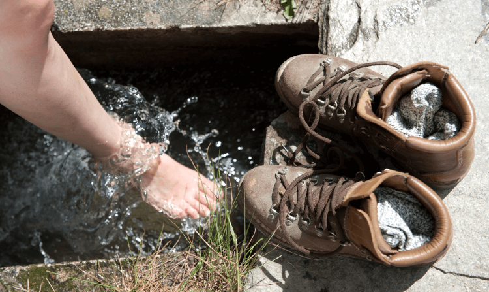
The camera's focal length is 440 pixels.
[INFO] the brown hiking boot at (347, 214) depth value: 54.3cm.
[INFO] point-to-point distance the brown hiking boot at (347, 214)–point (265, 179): 15.1cm.
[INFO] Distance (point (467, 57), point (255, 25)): 34.8cm.
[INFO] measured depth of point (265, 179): 65.5cm.
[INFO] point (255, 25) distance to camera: 75.0cm.
